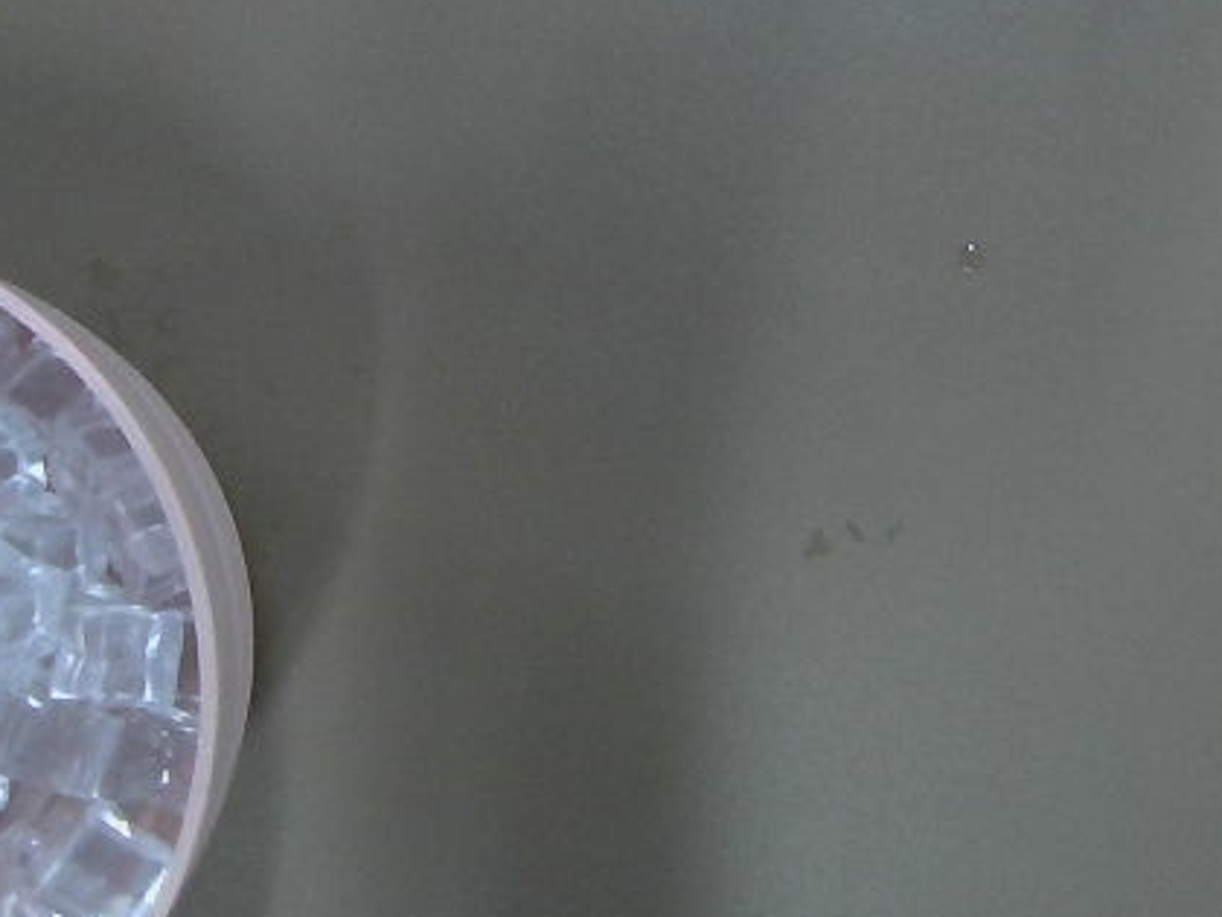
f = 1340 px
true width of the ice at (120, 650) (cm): 2.7
